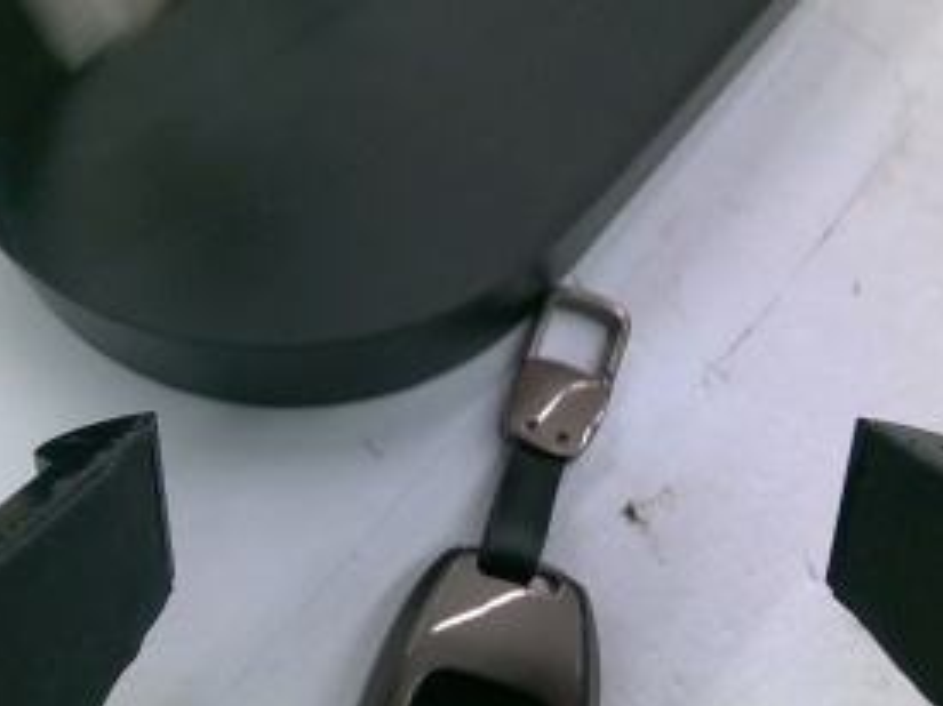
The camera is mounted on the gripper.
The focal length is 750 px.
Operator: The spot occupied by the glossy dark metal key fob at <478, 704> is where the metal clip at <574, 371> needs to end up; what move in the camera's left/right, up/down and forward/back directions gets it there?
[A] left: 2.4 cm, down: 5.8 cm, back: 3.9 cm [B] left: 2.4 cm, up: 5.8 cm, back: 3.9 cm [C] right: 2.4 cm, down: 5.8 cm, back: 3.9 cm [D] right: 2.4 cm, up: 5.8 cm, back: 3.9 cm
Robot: [A]
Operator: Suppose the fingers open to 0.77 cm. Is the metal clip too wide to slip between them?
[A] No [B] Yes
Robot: [B]
